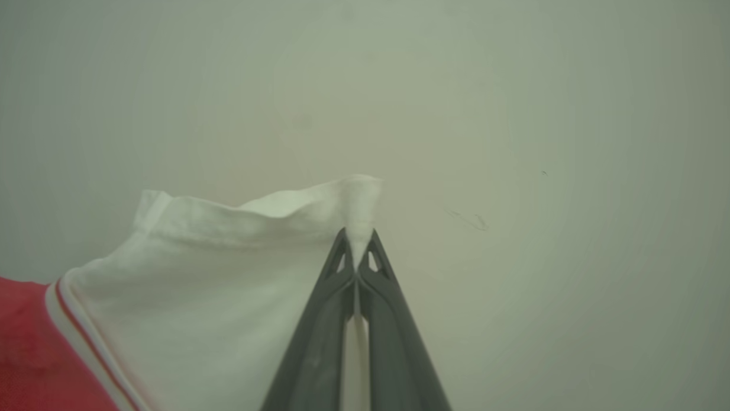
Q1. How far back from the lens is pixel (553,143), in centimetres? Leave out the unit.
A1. 27.3

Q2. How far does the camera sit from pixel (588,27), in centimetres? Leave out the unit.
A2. 27.0

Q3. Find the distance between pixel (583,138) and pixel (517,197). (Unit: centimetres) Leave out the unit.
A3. 8.1

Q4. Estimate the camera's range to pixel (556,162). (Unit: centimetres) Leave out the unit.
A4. 27.3

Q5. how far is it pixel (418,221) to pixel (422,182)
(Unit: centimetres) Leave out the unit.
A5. 3.7

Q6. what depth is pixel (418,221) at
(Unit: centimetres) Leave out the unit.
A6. 28.4

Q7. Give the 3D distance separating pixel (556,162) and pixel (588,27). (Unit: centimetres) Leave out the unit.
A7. 12.9

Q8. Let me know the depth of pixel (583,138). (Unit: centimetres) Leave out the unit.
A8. 27.0

